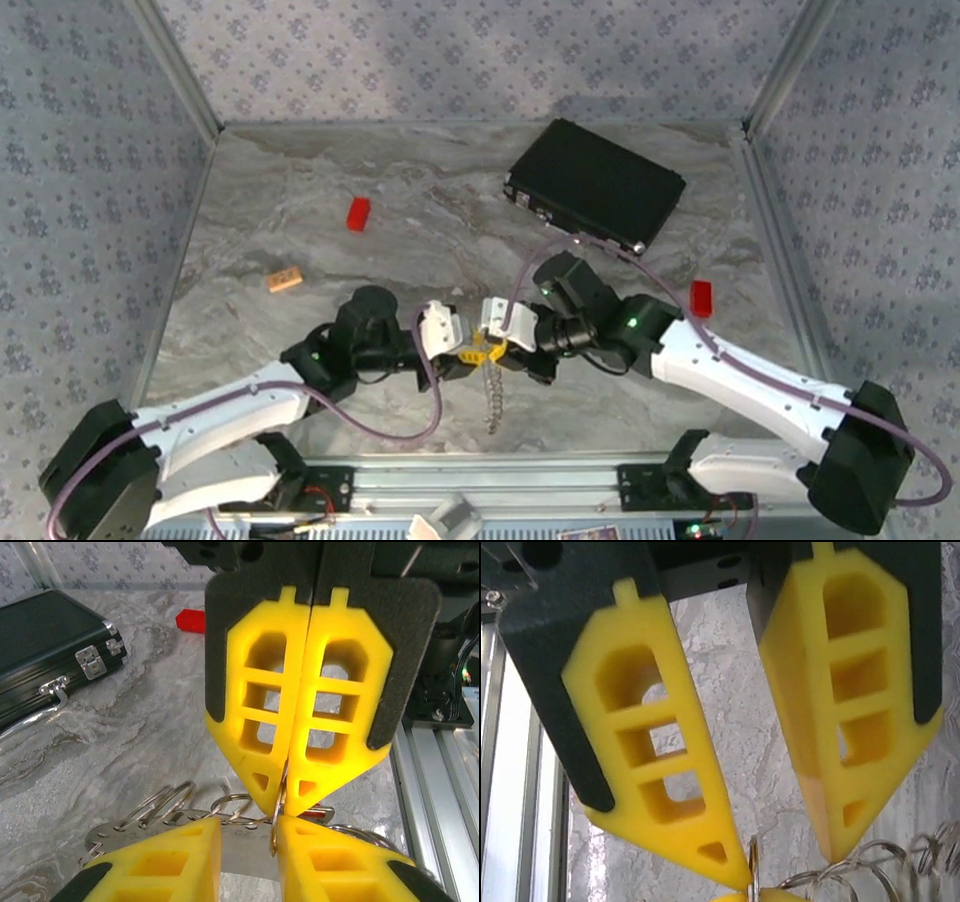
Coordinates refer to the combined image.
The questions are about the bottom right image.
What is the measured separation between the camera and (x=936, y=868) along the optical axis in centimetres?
23.6

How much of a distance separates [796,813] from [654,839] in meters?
0.185

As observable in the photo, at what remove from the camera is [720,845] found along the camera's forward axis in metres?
0.085

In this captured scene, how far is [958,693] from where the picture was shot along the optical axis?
11.12 inches

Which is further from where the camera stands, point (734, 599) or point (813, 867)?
point (734, 599)

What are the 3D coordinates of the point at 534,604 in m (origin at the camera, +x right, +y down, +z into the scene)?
(-0.029, -0.018, 0.070)

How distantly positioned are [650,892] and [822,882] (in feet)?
0.322

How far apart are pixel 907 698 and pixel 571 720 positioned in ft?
0.200

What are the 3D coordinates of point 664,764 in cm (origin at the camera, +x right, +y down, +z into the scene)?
(-1.0, 0.8, 7.8)

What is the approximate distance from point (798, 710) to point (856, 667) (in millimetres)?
16

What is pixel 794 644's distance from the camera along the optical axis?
8.1 centimetres

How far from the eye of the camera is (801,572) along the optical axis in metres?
0.071

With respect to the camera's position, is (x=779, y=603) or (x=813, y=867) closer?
(x=779, y=603)

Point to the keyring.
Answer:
[751, 867]

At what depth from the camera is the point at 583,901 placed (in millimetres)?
241

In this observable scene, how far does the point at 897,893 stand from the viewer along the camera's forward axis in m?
0.232

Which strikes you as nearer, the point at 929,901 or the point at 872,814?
the point at 872,814

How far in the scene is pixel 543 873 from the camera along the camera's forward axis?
0.249m
